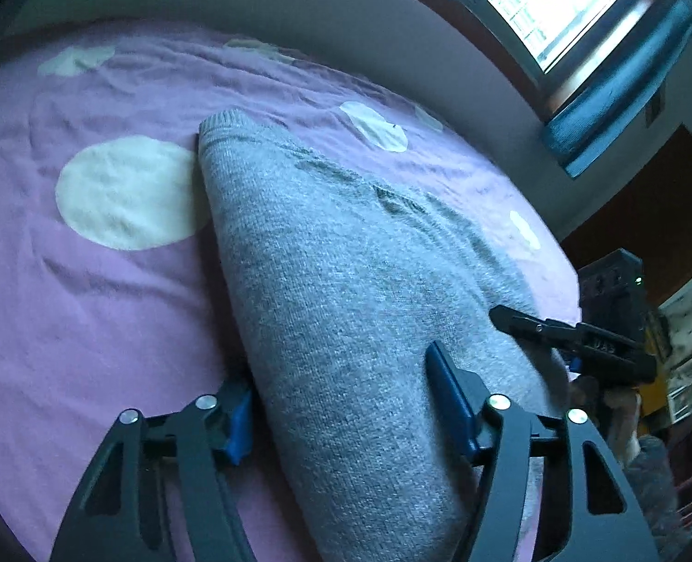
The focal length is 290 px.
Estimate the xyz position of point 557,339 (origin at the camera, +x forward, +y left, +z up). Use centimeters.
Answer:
(15.2, -14.4, -4.1)

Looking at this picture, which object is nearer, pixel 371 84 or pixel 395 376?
pixel 395 376

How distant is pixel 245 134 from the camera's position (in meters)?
0.15

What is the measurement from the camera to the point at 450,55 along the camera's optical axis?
473mm

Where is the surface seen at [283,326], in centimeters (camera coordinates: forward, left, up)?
(8.8, 2.0, -1.4)

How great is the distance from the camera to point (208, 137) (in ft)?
0.47

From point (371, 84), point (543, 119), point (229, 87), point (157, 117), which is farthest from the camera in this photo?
point (543, 119)

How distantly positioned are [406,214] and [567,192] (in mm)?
1623

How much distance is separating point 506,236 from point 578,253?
1.77 meters

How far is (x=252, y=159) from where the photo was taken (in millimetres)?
135

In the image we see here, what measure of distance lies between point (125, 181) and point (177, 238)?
2.01 inches

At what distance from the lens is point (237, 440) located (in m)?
0.07

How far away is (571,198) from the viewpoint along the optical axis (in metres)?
1.26

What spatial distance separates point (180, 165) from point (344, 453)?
0.543ft

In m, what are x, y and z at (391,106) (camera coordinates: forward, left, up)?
(0.413, -0.076, 0.294)

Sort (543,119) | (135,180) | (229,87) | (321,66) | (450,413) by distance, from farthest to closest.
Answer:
1. (543,119)
2. (321,66)
3. (229,87)
4. (135,180)
5. (450,413)

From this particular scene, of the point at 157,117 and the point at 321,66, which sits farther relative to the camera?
the point at 321,66

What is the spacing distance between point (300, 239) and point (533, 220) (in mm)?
686

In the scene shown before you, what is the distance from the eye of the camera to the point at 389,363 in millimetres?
90

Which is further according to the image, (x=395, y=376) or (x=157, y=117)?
(x=157, y=117)

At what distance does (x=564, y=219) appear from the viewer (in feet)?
4.71

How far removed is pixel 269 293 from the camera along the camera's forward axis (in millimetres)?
93

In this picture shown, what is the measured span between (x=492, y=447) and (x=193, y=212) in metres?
0.16
